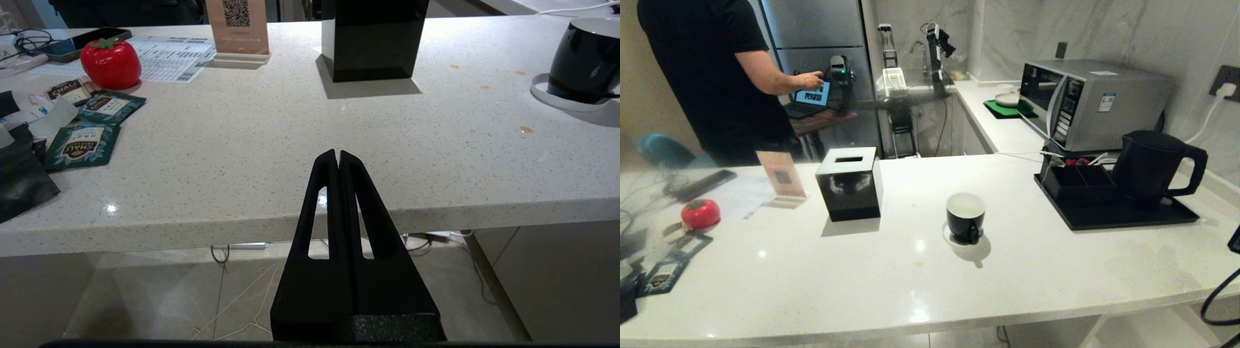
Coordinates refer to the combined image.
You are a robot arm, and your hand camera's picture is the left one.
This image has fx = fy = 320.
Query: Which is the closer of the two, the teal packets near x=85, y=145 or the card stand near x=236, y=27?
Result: teal packets
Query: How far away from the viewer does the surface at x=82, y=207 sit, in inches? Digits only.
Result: 12.0
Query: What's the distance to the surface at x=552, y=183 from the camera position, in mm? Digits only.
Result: 329
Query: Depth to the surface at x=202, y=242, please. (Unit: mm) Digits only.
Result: 303
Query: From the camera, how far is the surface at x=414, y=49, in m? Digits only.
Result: 0.490
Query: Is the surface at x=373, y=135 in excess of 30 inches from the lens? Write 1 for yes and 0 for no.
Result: 0
